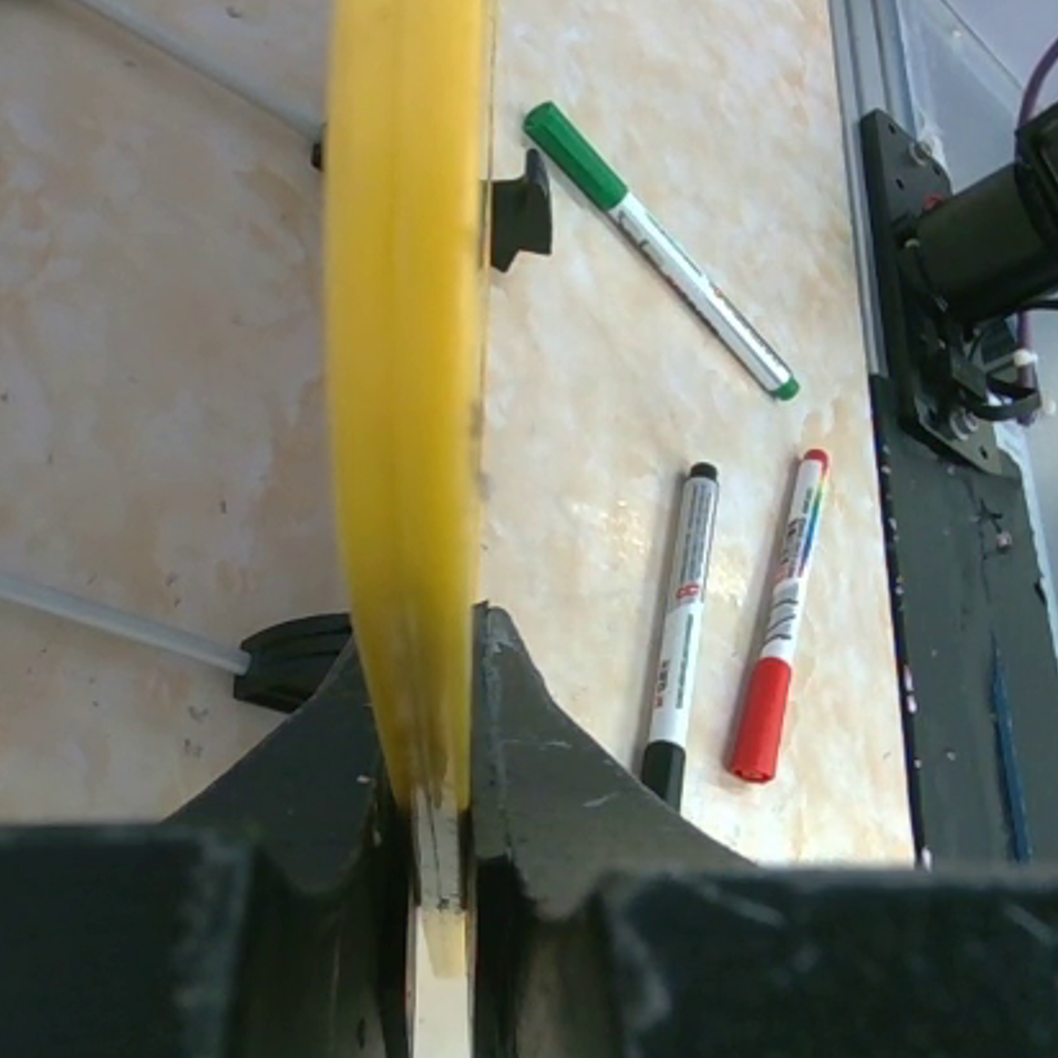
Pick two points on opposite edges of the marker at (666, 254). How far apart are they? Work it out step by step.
Physical span: about 14.2 cm
Endpoints: (532, 109), (795, 393)
Span in pixels = sqrt((795 - 532)^2 + (393 - 109)^2) = 387 px
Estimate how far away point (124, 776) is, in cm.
20.9
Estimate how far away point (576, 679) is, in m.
0.296
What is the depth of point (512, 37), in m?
0.386
